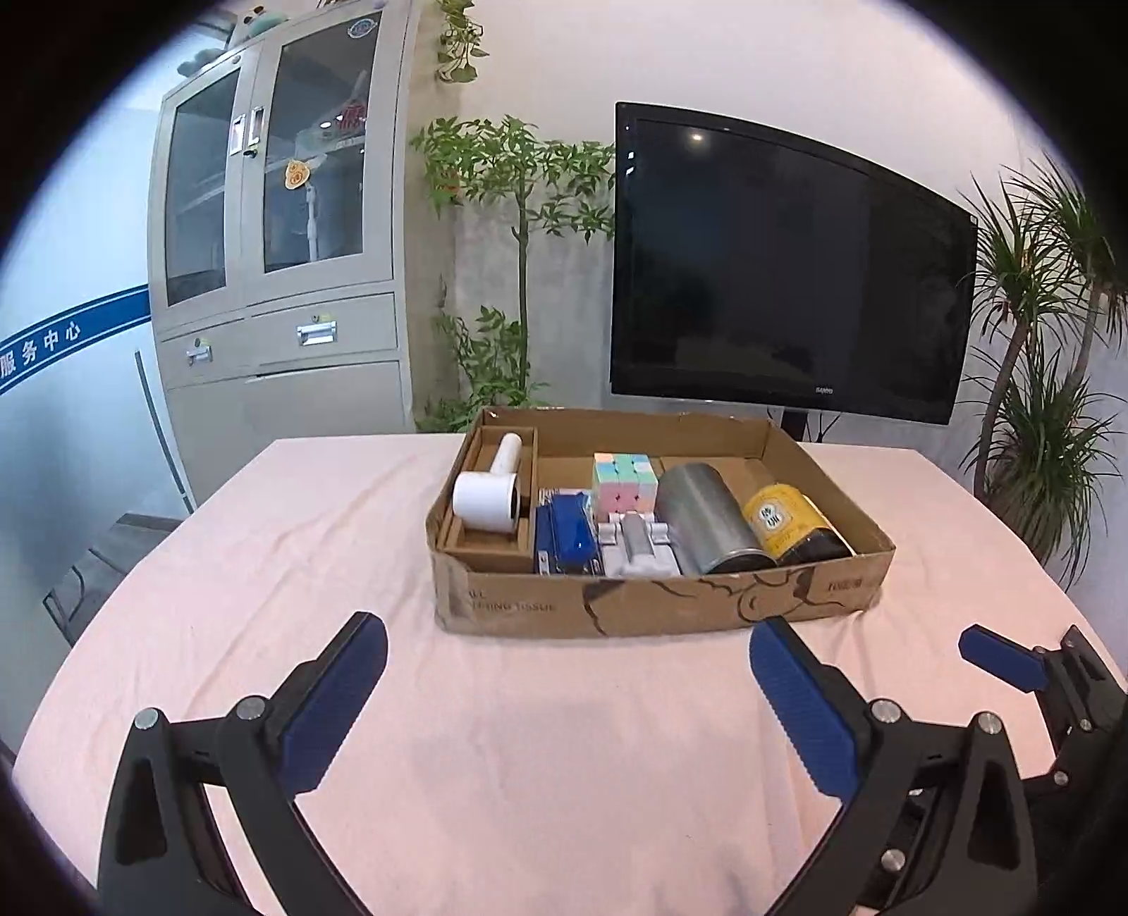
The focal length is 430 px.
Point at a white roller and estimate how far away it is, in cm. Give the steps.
Position in the image: (487, 497)
Opposite edges: (455, 481), (517, 484)
Apparent size = √((517 − 455)² + (484 − 481)²) = 62 px
True size ≈ 6.0 cm
Distance = focal length × true size / apparent size = 430 × 6.0 / 62 = 41.6 cm
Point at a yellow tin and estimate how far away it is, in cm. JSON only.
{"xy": [787, 522], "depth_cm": 38.1}
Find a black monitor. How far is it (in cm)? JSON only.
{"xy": [783, 261], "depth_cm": 81.8}
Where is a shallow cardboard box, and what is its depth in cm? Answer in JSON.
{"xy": [635, 607], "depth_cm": 34.7}
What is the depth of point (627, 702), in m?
0.31
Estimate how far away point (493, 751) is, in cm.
26.7
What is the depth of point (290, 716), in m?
0.06
